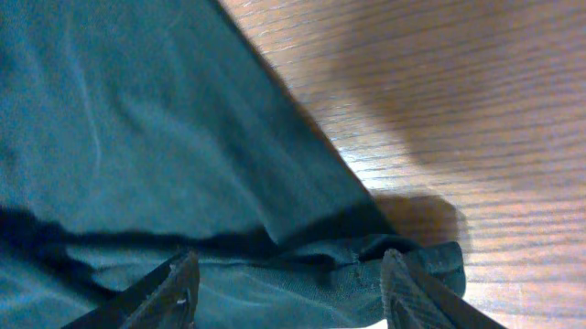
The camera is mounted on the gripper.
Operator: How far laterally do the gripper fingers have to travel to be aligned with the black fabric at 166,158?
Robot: 6.8 centimeters left.
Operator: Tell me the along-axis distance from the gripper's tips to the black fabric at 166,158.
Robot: About 7.7 centimeters.
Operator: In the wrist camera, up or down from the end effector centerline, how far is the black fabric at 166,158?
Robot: 0.6 centimeters up.
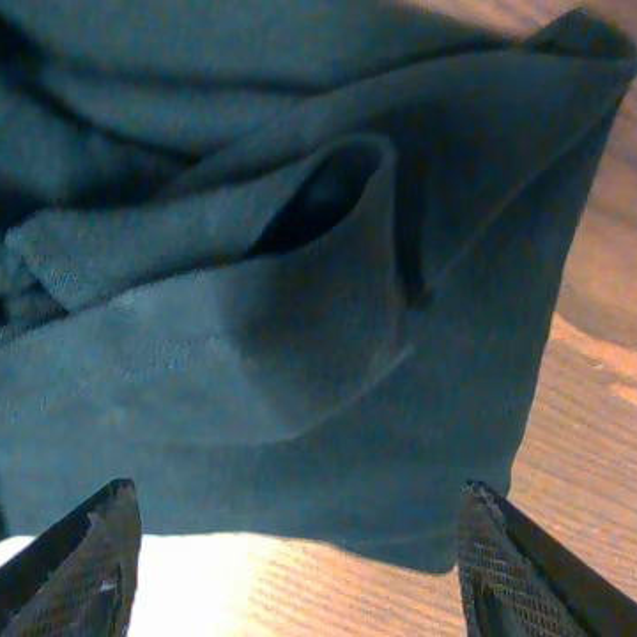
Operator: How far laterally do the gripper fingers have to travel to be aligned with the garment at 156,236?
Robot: 3.8 centimeters left.
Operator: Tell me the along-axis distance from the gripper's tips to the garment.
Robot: About 7.5 centimeters.
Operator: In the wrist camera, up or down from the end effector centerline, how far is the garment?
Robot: 2.7 centimeters up.
